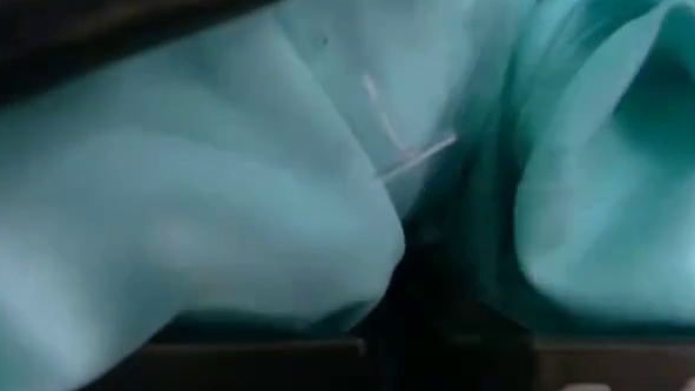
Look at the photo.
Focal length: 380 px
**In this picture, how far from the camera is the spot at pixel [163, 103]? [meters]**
0.072 meters

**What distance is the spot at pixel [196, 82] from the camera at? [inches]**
2.9 inches

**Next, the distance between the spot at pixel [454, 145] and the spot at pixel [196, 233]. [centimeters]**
6.0 centimeters

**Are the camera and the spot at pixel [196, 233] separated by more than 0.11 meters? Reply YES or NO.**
NO

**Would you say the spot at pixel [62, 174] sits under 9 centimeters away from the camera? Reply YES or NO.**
YES

